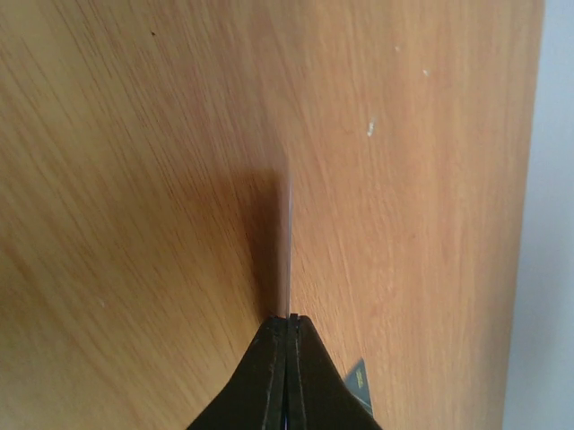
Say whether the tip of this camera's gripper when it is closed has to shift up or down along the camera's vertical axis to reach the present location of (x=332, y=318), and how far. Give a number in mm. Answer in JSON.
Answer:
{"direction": "down", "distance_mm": 21}

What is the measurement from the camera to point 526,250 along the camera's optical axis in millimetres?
465

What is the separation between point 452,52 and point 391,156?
3.53 inches

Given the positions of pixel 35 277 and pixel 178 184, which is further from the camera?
pixel 178 184

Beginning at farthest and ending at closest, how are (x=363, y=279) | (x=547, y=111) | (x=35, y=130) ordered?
(x=547, y=111) → (x=363, y=279) → (x=35, y=130)

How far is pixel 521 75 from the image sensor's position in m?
0.327

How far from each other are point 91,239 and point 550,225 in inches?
19.93

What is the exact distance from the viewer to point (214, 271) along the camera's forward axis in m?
0.123

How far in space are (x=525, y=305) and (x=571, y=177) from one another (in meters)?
0.209

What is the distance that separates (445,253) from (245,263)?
0.669ft

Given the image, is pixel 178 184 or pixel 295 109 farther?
pixel 295 109

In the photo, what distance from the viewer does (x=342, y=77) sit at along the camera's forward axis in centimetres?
15.1

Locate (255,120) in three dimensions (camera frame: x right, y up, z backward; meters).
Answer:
(-0.010, 0.032, -0.123)

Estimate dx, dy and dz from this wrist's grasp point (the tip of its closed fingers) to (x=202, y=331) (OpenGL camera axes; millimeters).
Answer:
(-30, -9, -29)

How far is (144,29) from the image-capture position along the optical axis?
0.092m

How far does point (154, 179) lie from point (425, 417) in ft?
1.121

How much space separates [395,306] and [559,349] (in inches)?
17.35

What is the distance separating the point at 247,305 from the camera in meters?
0.137

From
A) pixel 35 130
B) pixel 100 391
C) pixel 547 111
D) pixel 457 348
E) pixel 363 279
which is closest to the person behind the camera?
pixel 35 130

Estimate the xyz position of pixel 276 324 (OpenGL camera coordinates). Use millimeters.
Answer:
(-2, -28, -87)

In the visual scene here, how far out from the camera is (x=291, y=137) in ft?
0.448

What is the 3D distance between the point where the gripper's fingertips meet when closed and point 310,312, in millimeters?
74

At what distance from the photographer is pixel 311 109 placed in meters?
0.142

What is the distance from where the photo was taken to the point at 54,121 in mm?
82

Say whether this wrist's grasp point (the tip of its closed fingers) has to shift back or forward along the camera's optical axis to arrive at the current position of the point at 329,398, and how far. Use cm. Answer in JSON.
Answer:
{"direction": "back", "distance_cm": 3.9}

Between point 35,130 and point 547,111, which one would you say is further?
point 547,111

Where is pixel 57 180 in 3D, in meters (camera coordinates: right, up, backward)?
(-0.055, 0.008, -0.085)
